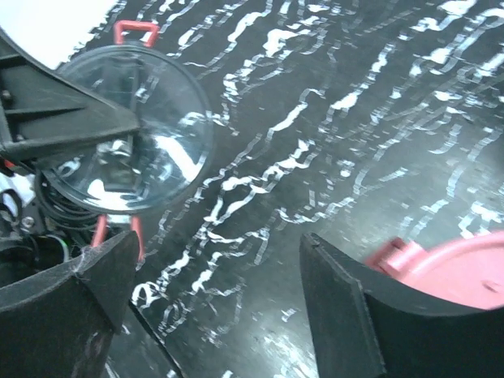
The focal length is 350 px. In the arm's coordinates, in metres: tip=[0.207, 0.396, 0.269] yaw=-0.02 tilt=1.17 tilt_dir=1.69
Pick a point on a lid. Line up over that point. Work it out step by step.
Lid: pixel (131, 173)
Going straight down, the gripper lands at: (298, 274)
Offset right in the picture: about -0.092 m
Offset up in the picture: about 0.064 m
Picture right, in the arm's axes = (cos(yaw), sin(yaw)) = (cos(-0.02), sin(-0.02)) = (1.000, -0.020)
Picture up, in the arm's axes = (-sin(yaw), cos(yaw)) = (0.020, 1.000)
Move = offset right * picture right + offset up * picture up = -0.092 * (1.000, -0.020) + 0.064 * (0.020, 1.000) = (-0.091, 0.066) m
New position = tip + move = (0.207, 0.396) + (-0.091, 0.066) = (0.116, 0.462) m
Distance to move = sqrt((-0.091)^2 + 0.066^2) = 0.112 m
Lined up before moving (within 0.02 m)? 0.112 >= 0.02, so no
